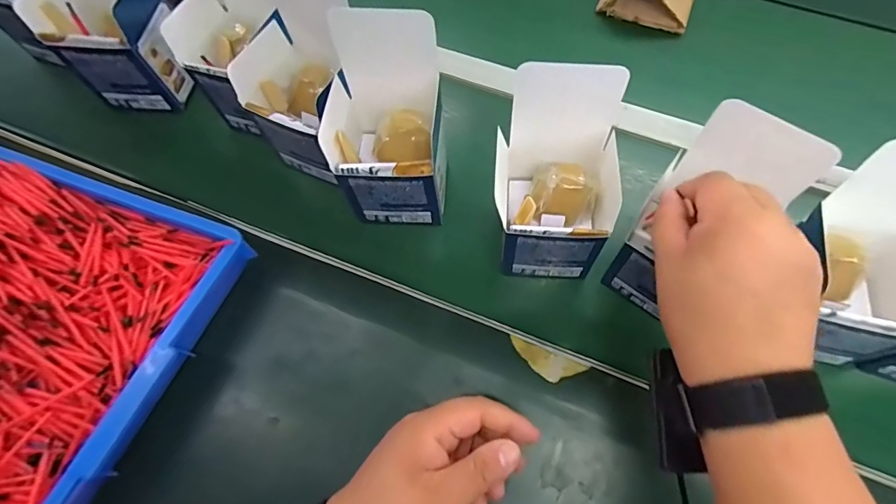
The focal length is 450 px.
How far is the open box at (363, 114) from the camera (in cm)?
39.6
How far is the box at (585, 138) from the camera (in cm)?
37.6
